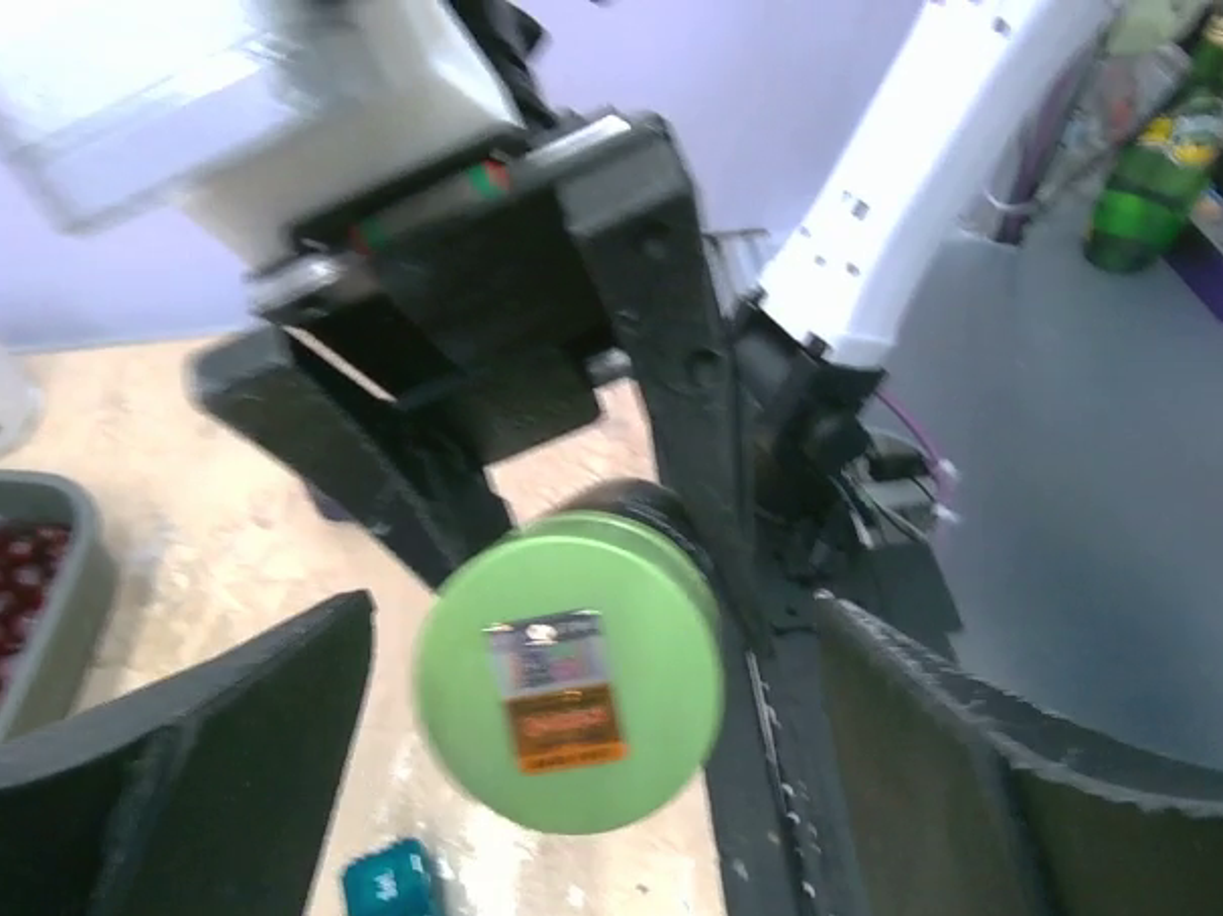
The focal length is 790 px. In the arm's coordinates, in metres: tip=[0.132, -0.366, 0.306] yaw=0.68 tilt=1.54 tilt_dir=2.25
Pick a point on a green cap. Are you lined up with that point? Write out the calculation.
Green cap: at (567, 652)
Spot straight below the gripper: (592, 621)
Offset right in the image ≈ -0.002 m
Offset up in the image ≈ -0.015 m
Image right, in the arm's axes = (cos(yaw), sin(yaw)) = (cos(0.68), sin(0.68)) = (0.778, 0.629)
Image up, in the arm's axes = (-sin(yaw), cos(yaw)) = (-0.629, 0.778)
Move = offset right * image right + offset up * image up = -0.002 * (0.778, 0.629) + (-0.015) * (-0.629, 0.778) = (0.008, -0.013) m
Target = tip + move = (0.132, -0.366) + (0.008, -0.013) = (0.140, -0.379) m
Length of the move = sqrt(0.008^2 + (-0.013)^2) = 0.015 m
Lined up (within 0.02 m)? 0.015 < 0.02, so yes
